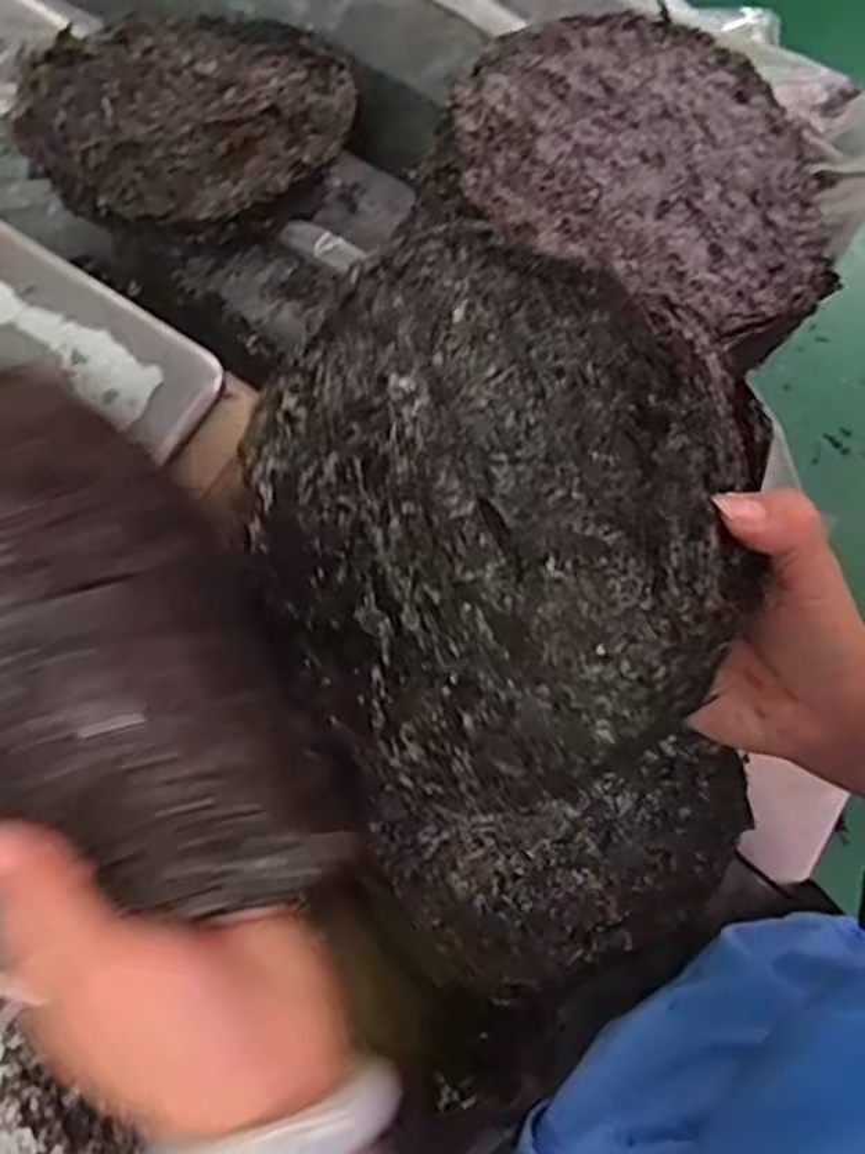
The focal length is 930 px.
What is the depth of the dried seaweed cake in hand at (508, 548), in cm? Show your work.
Endpoints: (489, 231), (489, 808)
Physical size ≈ 21.7 cm
Apparent size = 808 - 231 = 577 px
Distance = focal length · physical size / apparent size = 930 · 21.7 / 577 = 35.0 cm
